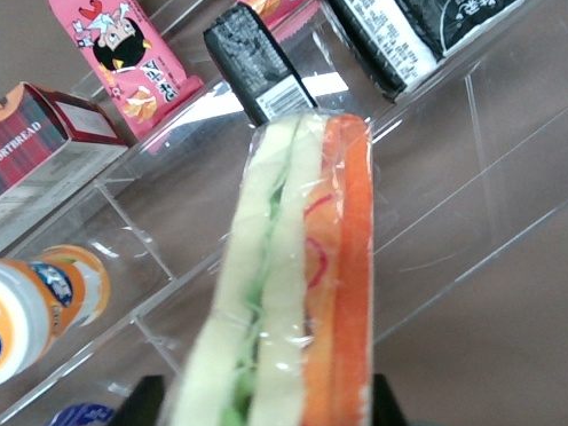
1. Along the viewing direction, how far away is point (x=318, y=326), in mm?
roughly 122 mm
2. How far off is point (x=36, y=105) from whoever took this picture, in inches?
roughly 9.6 in
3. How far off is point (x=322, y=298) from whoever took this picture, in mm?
roughly 127 mm
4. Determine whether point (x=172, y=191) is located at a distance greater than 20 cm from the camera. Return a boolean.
true
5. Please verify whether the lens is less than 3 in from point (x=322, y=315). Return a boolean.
false
